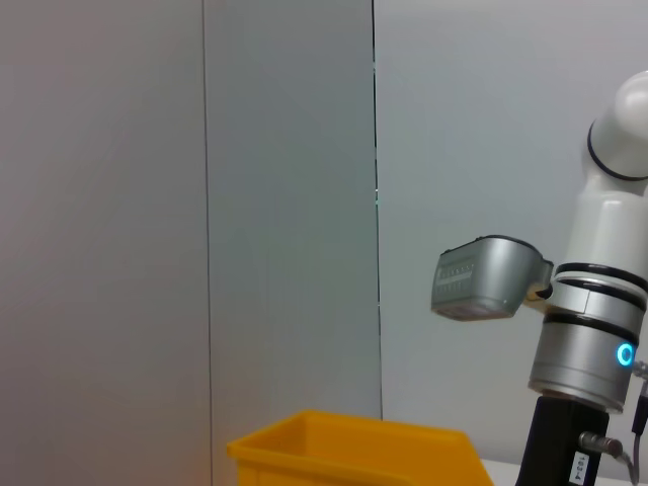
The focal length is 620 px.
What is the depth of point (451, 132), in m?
0.928
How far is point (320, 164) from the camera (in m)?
0.833
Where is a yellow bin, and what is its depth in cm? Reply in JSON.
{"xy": [314, 448], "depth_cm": 67.4}
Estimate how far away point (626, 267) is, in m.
0.437
